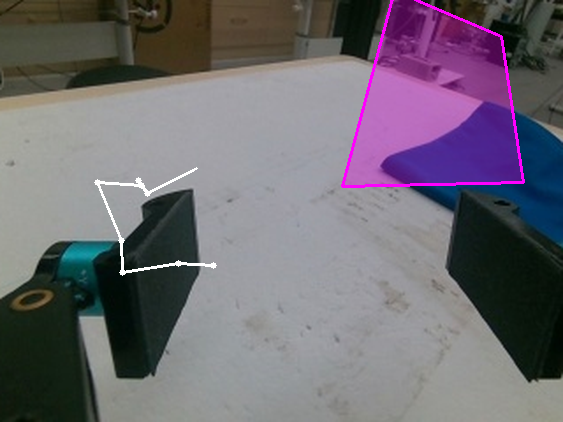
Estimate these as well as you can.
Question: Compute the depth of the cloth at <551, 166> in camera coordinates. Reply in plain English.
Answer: The cloth at <551, 166> has a depth from the camera of 13.3 inches.

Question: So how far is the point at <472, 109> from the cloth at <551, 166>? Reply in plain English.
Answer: Measured point to point, the point at <472, 109> and the cloth at <551, 166> are 7.3 inches apart.

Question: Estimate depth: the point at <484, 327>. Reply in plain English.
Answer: The camera is separated from the point at <484, 327> by 7.6 inches.

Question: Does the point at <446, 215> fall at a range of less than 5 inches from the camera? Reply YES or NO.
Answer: NO

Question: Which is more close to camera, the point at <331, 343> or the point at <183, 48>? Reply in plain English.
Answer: For the point at <331, 343> versus the point at <183, 48>, closer to the camera is the point at <331, 343>.

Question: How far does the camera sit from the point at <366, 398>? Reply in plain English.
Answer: From the viewpoint of this photo, the point at <366, 398> is 6.1 inches away.

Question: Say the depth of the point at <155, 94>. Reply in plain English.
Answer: The distance from the camera to the point at <155, 94> comes out to 15.4 inches.

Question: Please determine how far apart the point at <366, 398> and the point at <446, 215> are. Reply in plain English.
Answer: Straight-line distance, the point at <366, 398> to the point at <446, 215>: 6.4 inches.

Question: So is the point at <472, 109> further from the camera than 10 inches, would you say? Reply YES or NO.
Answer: YES

